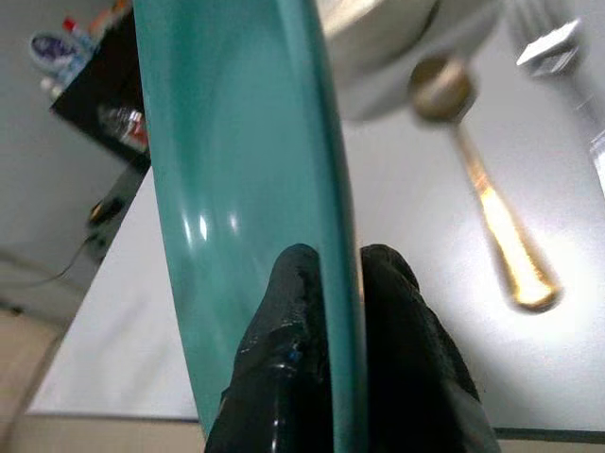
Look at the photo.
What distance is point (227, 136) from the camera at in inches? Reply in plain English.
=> I'd estimate 6.2in.
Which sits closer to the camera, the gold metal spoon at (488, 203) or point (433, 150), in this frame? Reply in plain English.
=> The gold metal spoon at (488, 203) is the nearer one.
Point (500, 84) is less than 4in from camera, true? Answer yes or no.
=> no
